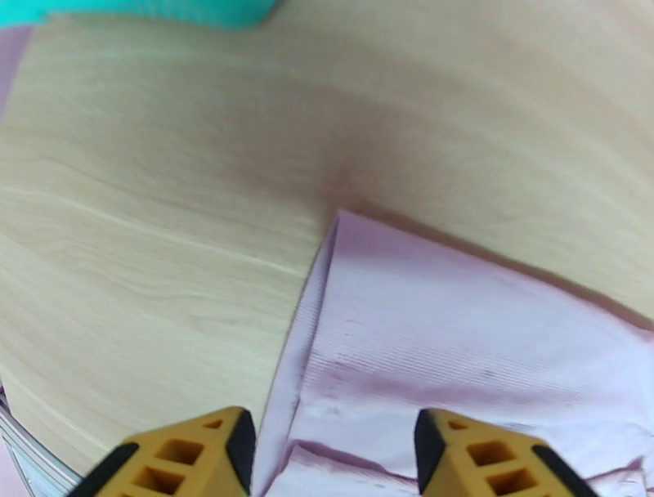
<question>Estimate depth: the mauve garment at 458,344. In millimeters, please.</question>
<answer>It's about 160 mm away.</answer>
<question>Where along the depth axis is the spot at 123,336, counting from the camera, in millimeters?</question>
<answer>The camera is 171 mm from the spot at 123,336.</answer>
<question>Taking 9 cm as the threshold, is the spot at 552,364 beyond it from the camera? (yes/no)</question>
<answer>yes</answer>
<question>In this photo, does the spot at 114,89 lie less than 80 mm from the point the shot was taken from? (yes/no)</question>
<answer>no</answer>
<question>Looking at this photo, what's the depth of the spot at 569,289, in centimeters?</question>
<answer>Close to 15.2 cm.</answer>
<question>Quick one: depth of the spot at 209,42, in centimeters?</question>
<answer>I'd estimate 14.2 cm.</answer>
